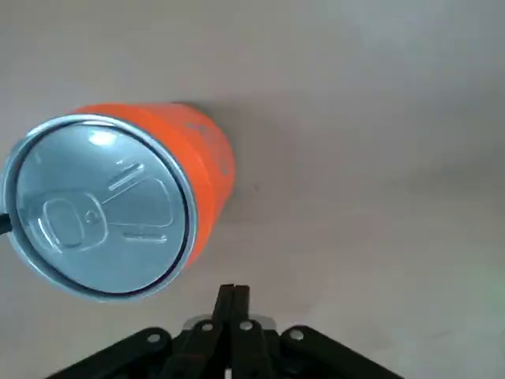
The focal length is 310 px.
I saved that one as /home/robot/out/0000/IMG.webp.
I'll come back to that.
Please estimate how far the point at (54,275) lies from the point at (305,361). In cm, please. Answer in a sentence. From the point at (54,275) to the point at (305,361) it is 26.4 cm.
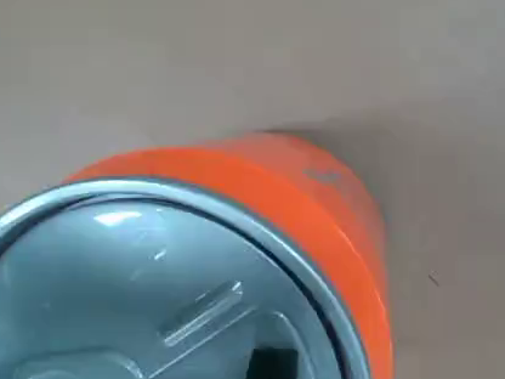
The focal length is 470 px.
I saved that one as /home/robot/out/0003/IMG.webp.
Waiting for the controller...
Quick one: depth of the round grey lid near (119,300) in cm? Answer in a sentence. Relative to the camera, the round grey lid near (119,300) sits at a depth of 16.5 cm.
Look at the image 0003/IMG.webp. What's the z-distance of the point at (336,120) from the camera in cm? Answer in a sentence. The distance from the camera to the point at (336,120) comes out to 34.0 cm.
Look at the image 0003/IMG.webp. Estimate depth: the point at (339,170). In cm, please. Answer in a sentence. The point at (339,170) has a depth from the camera of 29.7 cm.
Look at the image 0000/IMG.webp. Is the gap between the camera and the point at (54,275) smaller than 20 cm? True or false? False
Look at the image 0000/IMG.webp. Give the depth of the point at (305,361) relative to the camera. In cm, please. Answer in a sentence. Judging by eye, the point at (305,361) is 9.4 cm from the camera.
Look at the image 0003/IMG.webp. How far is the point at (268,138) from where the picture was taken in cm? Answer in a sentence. The point at (268,138) appears at a camera distance of 30.4 cm.
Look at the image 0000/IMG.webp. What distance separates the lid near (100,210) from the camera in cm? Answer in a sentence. The scene depth at the lid near (100,210) is 24.9 cm.
